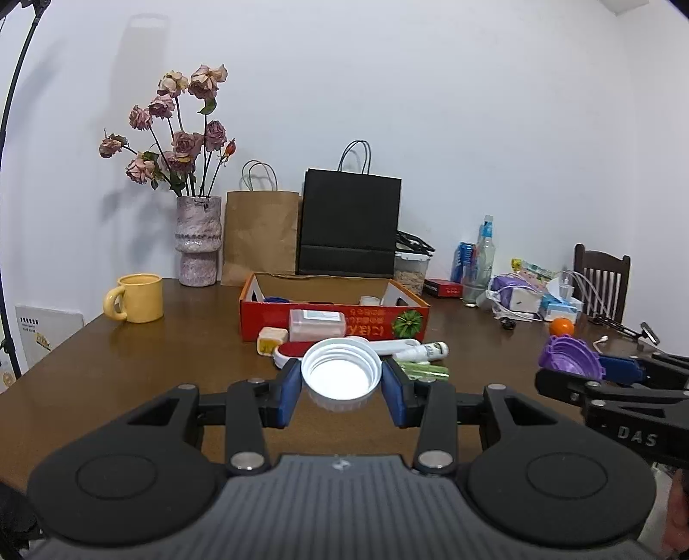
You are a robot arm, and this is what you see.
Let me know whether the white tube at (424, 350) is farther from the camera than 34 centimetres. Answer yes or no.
yes

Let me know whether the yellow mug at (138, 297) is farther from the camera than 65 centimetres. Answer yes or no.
no

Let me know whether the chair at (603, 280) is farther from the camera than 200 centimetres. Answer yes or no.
no

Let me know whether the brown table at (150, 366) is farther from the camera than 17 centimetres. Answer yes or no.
yes

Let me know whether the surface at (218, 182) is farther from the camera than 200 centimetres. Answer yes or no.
no

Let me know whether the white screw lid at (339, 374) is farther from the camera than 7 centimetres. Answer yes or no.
yes

